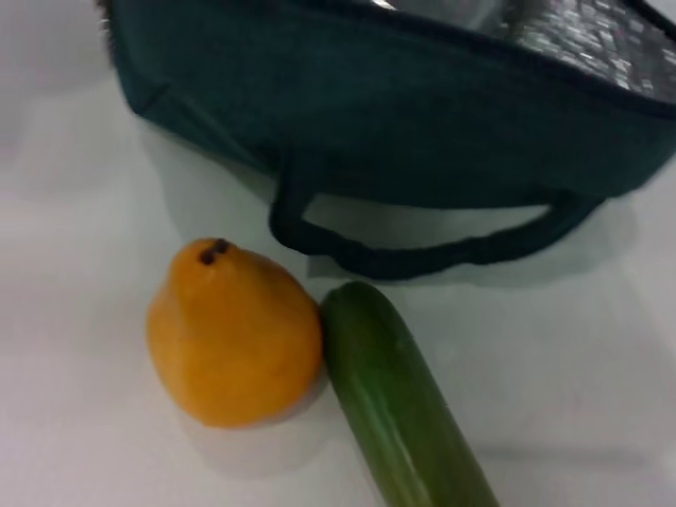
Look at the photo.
Query: Which is farther away in this picture, the cucumber at (396,407) or the loose bag handle at (423,254)?
Result: the loose bag handle
Query: Which of the spot at (64,434) and the spot at (252,227) is at the greater distance from the camera?
Result: the spot at (252,227)
Query: Depth comparison between the spot at (633,293) and the spot at (249,482): which is farther?
Result: the spot at (633,293)
Query: Tell me the distance from the camera to the spot at (318,463).
Result: 0.290 metres
Query: Give the depth of the spot at (481,357) relative to the camera.
Result: 0.312 metres
Query: Could you tell me how far apart the cucumber at (396,407) and the loose bag handle at (423,254) really are?
Result: 0.093 metres
